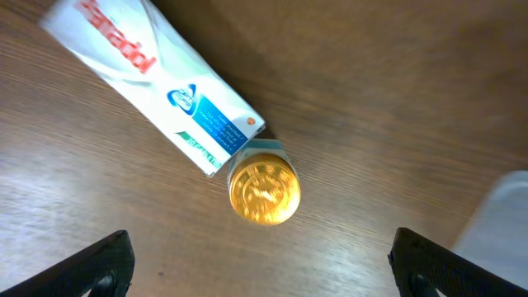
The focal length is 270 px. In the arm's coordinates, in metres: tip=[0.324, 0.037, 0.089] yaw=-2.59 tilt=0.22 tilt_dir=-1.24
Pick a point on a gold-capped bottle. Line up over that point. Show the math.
Gold-capped bottle: pixel (262, 180)
Where the gripper would land: (259, 189)
Error right in the image ≈ 0.001 m
Error up in the image ≈ 0.005 m
Image right, in the arm's axes = (cos(yaw), sin(yaw)) = (cos(-2.59), sin(-2.59)) = (-0.852, -0.524)
Image up, in the arm's axes = (-sin(yaw), cos(yaw)) = (0.524, -0.852)
Move = error right × image right + error up × image up = 0.001 × (-0.852, -0.524) + 0.005 × (0.524, -0.852) = (0.002, -0.005) m
Goal = tip + move = (0.324, 0.037) + (0.002, -0.005) = (0.326, 0.032) m
Distance to move = √(0.002² + (-0.005)²) = 0.005 m
Lined up before the move (within 0.02 m)? 0.005 < 0.02, so yes
